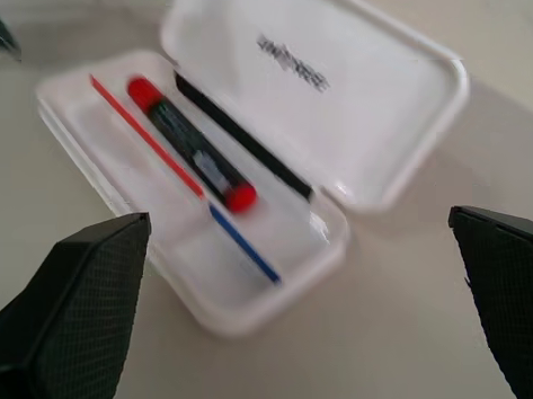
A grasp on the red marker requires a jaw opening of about 0.7 in.
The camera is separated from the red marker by 9.3 in.
